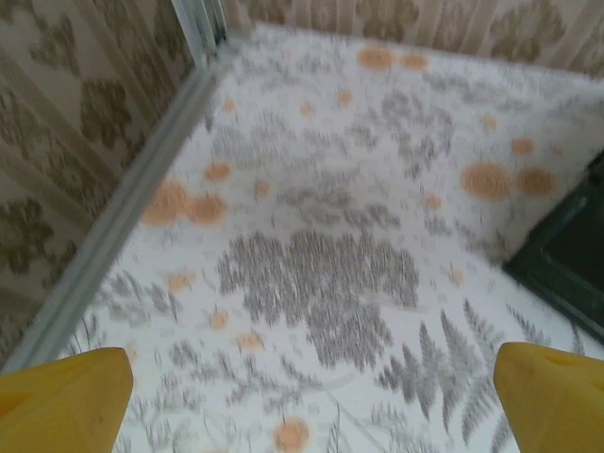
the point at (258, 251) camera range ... 0.30 metres
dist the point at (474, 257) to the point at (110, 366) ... 0.27 metres
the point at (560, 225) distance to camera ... 0.23 metres
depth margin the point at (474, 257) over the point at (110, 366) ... 0.20 metres
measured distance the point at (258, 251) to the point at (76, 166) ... 0.20 metres
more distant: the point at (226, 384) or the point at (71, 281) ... The point at (71, 281)
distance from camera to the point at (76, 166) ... 0.34 metres
